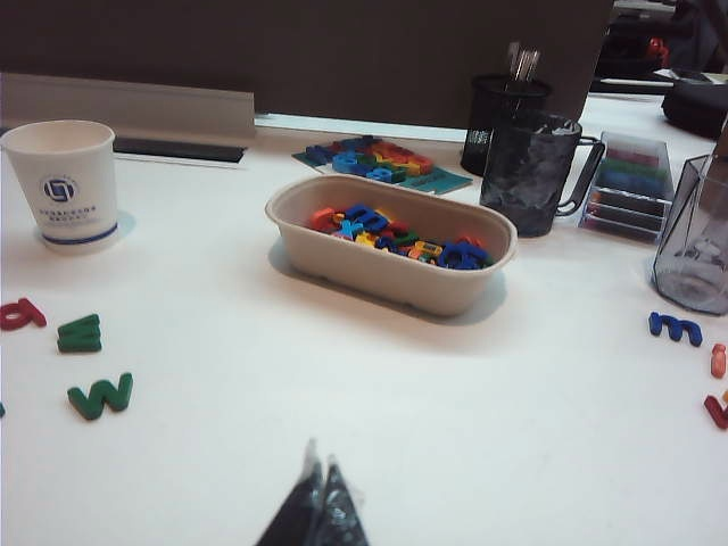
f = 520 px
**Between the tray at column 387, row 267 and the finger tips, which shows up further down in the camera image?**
the finger tips

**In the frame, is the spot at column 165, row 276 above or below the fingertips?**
above

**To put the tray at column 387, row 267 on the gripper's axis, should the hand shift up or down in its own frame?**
down

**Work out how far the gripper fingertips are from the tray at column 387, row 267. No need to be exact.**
approx. 26 centimeters

